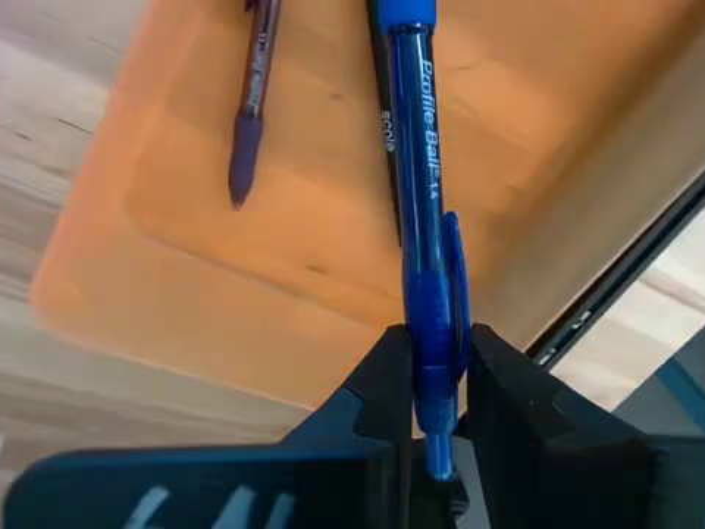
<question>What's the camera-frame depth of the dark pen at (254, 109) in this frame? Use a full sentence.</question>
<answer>The photo places the dark pen at (254, 109) at a depth of 0.199 m.</answer>
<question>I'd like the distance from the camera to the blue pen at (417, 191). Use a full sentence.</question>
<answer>From where the picture was taken, the blue pen at (417, 191) is about 0.094 m away.</answer>
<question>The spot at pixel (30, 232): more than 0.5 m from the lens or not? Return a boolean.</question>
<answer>false</answer>
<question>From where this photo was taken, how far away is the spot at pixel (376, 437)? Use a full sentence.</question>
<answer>The spot at pixel (376, 437) has a depth from the camera of 0.060 m.</answer>
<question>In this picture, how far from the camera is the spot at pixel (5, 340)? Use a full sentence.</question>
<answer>The depth of the spot at pixel (5, 340) is 0.260 m.</answer>
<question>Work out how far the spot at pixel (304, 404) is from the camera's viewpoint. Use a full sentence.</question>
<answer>The camera is separated from the spot at pixel (304, 404) by 0.329 m.</answer>
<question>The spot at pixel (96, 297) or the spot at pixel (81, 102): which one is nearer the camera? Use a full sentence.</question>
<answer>Between the spot at pixel (81, 102) and the spot at pixel (96, 297), the nearer to the camera turns out to be the spot at pixel (81, 102).</answer>
